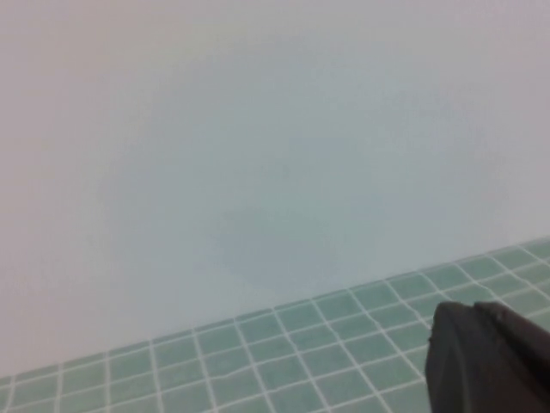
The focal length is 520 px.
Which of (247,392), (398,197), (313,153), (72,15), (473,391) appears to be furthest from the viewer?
(398,197)

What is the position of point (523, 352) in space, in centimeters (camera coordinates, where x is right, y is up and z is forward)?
(4.4, -2.4, 9.1)

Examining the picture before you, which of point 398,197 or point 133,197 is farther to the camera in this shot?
point 398,197

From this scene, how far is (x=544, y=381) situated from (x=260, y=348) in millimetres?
495

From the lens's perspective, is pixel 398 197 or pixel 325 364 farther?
pixel 398 197

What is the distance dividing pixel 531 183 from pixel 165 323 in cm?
48.3

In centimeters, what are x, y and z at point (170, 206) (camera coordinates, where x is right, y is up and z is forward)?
(-10.3, 0.8, 53.7)

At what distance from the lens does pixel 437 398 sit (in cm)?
10.8

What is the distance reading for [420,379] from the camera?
1.619 feet

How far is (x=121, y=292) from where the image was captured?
560 millimetres

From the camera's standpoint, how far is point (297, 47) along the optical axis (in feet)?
1.662

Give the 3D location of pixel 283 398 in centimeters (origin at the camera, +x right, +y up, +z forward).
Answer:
(1.2, -17.2, 48.9)

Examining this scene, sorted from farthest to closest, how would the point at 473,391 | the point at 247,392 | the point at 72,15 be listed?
the point at 247,392, the point at 72,15, the point at 473,391

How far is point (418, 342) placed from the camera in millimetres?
542

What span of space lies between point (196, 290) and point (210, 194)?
0.384ft

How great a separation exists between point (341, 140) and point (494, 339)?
48.4cm

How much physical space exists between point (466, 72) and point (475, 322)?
1.762 ft

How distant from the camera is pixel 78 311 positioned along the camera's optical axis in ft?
1.818

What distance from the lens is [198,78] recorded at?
0.489m

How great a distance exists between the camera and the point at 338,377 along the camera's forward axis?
50.8cm

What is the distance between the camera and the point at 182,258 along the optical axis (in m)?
0.566

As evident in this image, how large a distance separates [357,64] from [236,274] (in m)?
0.262
